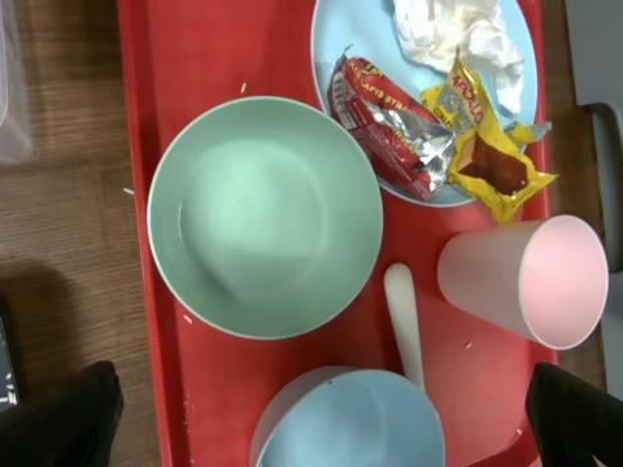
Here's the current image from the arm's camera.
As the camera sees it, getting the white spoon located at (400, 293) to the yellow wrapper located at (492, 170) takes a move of 2.1 in right, 3.1 in up and 0.8 in back.
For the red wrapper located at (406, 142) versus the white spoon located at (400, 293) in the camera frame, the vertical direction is up.
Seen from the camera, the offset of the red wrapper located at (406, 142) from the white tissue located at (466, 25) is 1.7 in left, 3.2 in down and 1.2 in back.
